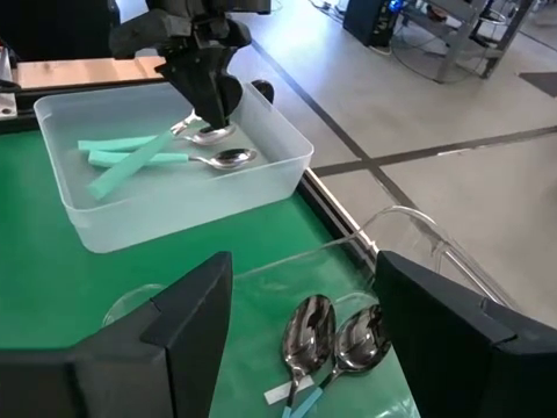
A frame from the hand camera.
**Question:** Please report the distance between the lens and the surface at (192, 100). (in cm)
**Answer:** 35.7

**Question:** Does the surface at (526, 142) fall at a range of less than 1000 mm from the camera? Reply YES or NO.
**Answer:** NO

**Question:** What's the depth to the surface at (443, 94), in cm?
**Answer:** 274.8

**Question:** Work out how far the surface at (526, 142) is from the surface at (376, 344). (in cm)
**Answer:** 269.5

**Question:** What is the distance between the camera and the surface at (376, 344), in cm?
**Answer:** 30.7

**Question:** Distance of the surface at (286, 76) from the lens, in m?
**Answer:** 2.560

